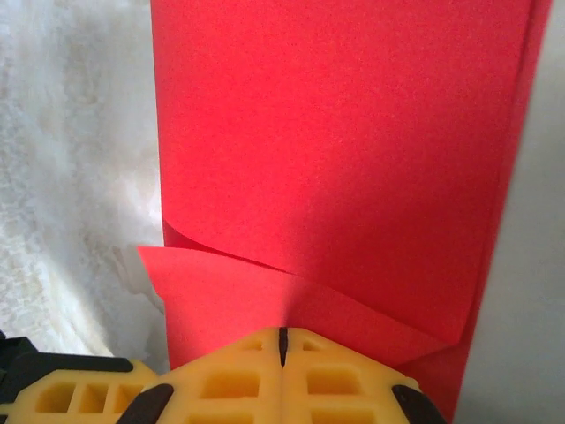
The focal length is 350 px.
the spot at (310, 344) depth estimate (inches) = 3.2
measured distance the spot at (310, 344) to the spot at (0, 311) (inches) = 18.7
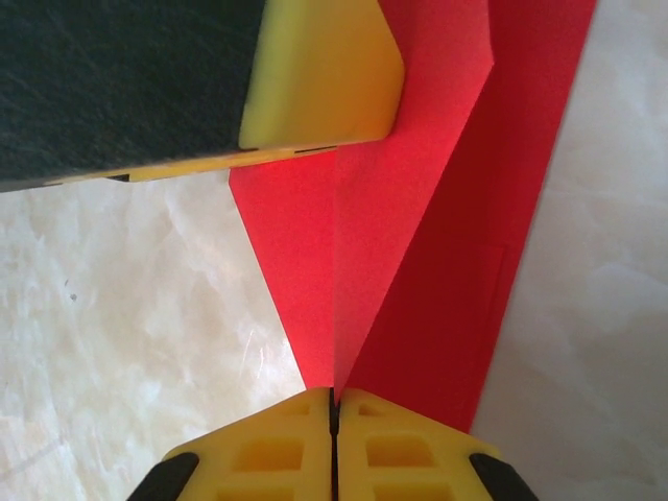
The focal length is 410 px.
the spot at (446, 268) depth estimate (inches) = 3.9
measured distance the spot at (446, 268) to the spot at (449, 238) (inches) = 0.3
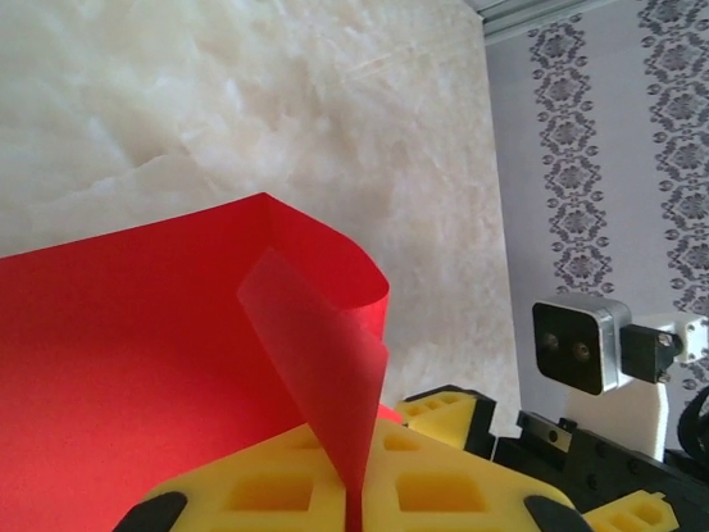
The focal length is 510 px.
the spot at (683, 512) depth estimate (inches) = 6.9
measured distance the spot at (363, 433) to the spot at (87, 154) (inches) = 7.4
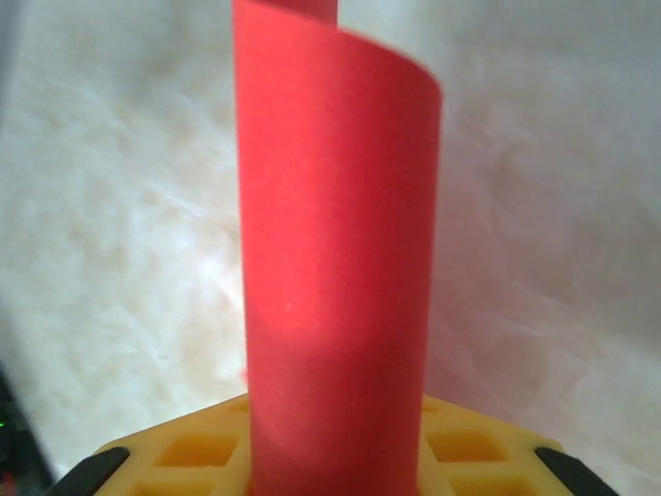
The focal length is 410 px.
the spot at (164, 451) depth estimate (inches) = 2.6
measured distance the spot at (62, 188) to the spot at (547, 233) (inches) = 16.0
